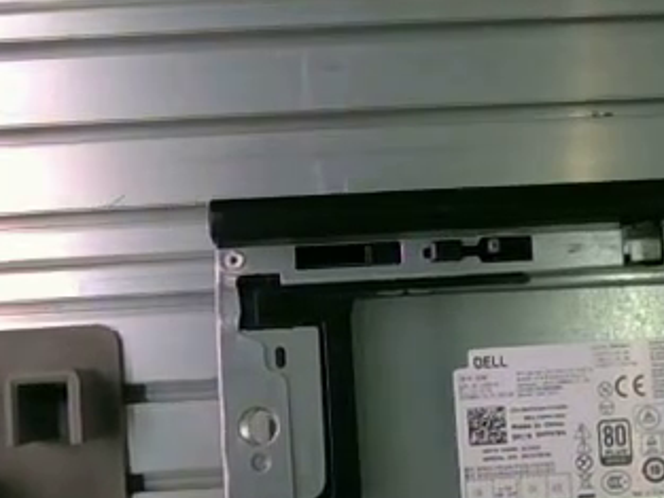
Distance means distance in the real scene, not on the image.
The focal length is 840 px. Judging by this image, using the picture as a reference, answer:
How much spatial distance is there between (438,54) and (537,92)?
0.049m

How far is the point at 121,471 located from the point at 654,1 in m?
0.326

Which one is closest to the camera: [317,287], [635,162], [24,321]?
[317,287]

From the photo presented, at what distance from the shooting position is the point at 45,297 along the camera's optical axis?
370 millimetres

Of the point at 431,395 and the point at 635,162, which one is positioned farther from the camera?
the point at 635,162

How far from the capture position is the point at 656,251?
0.727 ft

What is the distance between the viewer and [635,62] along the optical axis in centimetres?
40.9

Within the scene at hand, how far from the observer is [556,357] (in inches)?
8.86

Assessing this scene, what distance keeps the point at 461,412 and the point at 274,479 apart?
0.053 metres

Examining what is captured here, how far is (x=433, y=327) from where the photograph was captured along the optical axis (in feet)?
0.733

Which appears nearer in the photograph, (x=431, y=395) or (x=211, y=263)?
(x=431, y=395)

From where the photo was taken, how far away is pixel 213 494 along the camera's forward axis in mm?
364

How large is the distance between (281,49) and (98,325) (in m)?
0.150

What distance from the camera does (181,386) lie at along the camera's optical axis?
14.54 inches

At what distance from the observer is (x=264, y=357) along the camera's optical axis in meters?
0.205

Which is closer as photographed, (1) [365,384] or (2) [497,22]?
(1) [365,384]

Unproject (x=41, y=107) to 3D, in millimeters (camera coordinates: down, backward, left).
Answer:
(-64, -382, 132)

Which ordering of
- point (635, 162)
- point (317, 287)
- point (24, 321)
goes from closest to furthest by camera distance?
point (317, 287), point (24, 321), point (635, 162)

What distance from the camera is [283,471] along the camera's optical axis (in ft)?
0.663

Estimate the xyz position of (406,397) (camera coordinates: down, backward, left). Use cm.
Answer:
(3.9, -22.0, -1.9)

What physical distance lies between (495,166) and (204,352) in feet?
0.516

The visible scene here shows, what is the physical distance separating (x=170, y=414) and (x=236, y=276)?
17.6 cm

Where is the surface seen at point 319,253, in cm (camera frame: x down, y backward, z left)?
(0.1, -21.4, 0.3)
